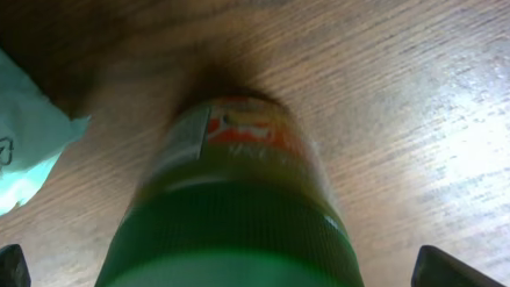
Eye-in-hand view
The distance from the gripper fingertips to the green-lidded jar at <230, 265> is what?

0.027 meters

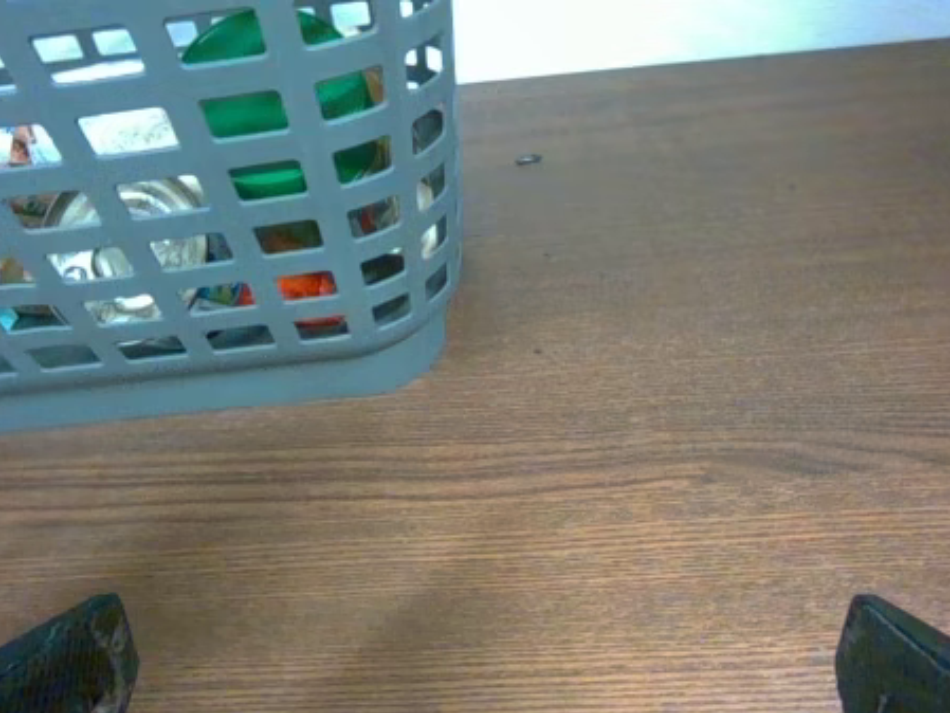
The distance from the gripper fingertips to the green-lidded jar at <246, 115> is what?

0.191 meters

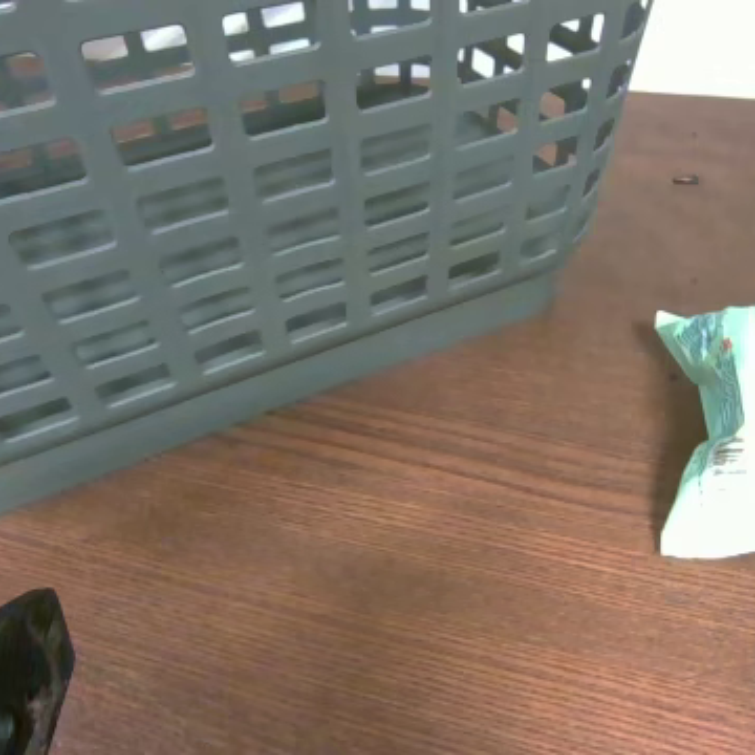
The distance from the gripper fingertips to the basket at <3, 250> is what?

0.172 meters

